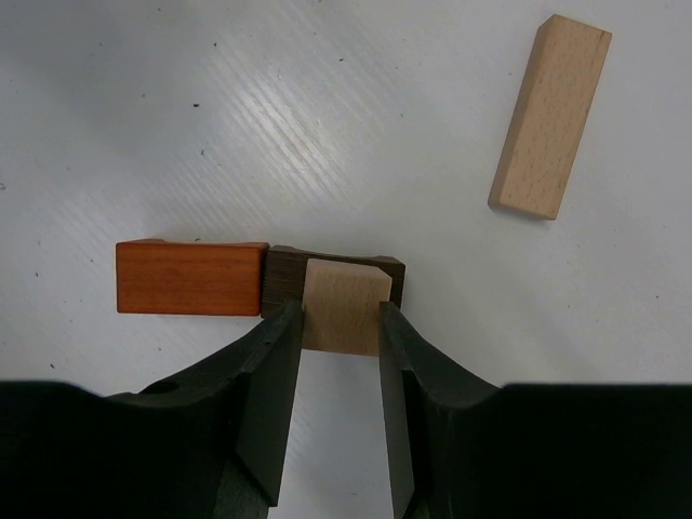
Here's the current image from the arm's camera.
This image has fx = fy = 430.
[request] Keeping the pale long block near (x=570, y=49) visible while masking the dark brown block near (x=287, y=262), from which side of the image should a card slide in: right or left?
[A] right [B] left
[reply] [B]
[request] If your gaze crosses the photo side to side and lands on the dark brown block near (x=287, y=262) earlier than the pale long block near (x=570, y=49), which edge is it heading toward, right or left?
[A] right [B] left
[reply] [A]
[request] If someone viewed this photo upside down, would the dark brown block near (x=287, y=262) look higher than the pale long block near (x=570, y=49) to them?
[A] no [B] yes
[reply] [B]
